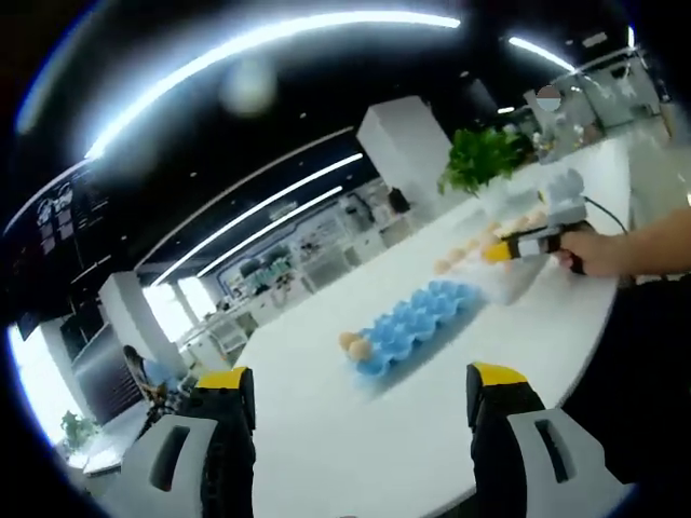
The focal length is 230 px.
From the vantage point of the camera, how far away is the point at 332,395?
337 millimetres

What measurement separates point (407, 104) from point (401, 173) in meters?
1.281

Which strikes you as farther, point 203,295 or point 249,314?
point 203,295

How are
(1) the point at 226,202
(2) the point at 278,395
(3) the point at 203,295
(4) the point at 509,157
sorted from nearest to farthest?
1. (2) the point at 278,395
2. (4) the point at 509,157
3. (1) the point at 226,202
4. (3) the point at 203,295

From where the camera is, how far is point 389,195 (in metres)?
3.349

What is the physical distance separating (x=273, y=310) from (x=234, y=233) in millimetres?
3058

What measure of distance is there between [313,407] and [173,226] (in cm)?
419.2

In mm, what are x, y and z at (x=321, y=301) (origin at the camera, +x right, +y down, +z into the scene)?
(-154, 173, 979)

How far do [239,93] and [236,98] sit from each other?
0.081 m

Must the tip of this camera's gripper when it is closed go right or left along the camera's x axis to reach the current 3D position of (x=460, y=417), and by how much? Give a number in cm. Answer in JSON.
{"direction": "right", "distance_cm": 11.2}

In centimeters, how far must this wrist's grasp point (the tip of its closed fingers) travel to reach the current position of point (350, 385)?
26.7

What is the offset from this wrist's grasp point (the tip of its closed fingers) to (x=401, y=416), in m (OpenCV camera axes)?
(0.056, 0.138, 0.107)

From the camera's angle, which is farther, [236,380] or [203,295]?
[203,295]

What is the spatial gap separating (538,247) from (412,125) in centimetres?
376.1

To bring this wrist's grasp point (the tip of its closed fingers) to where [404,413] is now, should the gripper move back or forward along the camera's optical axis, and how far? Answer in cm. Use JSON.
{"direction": "forward", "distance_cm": 10.7}

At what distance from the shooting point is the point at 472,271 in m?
0.407

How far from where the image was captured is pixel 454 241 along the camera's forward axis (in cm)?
75.5

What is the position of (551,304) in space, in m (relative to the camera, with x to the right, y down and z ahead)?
(0.273, 0.061, 0.233)

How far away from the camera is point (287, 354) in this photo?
0.599m

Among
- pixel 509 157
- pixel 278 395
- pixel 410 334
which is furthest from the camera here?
pixel 509 157

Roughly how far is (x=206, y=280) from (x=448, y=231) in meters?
5.590

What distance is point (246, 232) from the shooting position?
15.902 feet

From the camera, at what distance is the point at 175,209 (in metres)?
2.719

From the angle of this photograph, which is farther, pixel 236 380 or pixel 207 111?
pixel 207 111

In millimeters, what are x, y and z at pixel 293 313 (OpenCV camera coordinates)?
(-301, 245, 1040)

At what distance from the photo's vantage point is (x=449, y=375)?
253 mm

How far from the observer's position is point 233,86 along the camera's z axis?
1.609m
